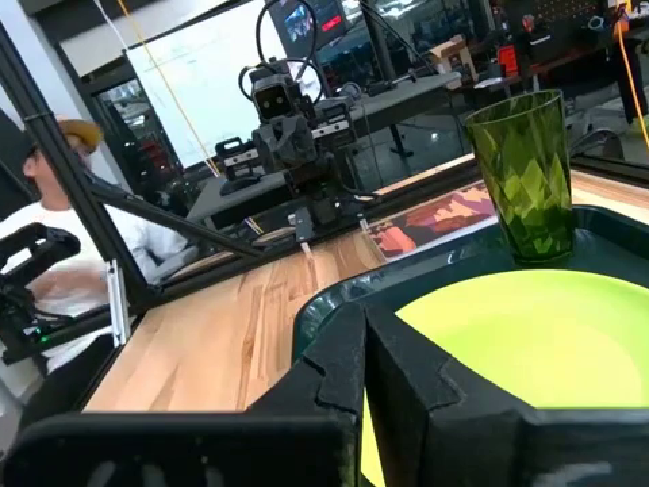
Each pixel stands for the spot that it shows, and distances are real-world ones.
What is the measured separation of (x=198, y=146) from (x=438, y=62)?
1.57 m

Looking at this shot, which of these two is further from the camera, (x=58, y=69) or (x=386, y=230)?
(x=58, y=69)

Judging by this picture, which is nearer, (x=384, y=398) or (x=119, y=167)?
(x=384, y=398)

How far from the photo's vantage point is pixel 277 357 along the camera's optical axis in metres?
0.47

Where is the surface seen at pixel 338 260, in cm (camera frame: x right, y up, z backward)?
(2.1, -2.5, -65.3)

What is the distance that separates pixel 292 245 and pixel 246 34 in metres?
2.25

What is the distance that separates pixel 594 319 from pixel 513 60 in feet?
7.14

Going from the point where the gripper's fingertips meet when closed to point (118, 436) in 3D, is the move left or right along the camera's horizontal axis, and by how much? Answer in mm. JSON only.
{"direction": "left", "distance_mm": 27}

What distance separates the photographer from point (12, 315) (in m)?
0.77

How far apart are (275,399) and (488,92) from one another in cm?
246.4

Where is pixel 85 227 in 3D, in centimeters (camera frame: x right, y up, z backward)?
(-38.8, 2.5, -70.8)

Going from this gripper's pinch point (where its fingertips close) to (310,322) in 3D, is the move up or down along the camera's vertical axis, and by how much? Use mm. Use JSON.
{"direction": "down", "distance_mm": 70}

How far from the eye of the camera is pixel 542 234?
1.406 ft

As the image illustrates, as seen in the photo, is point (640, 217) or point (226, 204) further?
point (226, 204)

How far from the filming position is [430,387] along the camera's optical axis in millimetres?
64

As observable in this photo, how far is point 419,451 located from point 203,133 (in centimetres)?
295.4

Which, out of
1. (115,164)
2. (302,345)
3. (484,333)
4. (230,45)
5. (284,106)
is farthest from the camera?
(115,164)

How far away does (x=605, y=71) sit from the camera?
2.31 m

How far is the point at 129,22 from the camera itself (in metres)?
2.75

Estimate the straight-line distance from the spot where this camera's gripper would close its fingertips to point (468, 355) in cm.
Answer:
28.2

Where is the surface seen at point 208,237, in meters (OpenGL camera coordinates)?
(-0.196, 0.010, -0.746)

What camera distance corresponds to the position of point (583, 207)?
48.6 cm

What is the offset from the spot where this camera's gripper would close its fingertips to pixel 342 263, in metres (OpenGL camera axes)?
(0.016, -0.010, -0.529)

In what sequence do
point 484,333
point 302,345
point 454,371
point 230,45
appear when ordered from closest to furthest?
point 454,371 < point 484,333 < point 302,345 < point 230,45

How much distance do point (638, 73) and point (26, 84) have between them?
267.2 cm

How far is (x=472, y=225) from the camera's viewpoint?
0.58 metres

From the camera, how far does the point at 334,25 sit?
108.8 cm
